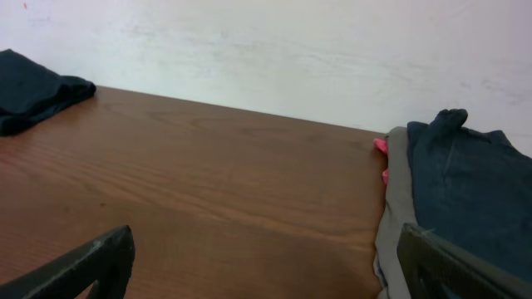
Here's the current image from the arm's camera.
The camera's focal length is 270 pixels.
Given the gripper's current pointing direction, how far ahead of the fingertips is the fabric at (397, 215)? Approx. 19.0 centimeters.
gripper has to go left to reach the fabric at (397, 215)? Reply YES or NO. NO.
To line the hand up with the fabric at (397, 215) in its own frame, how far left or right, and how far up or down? 16.1 centimeters right; 13.7 centimeters down.
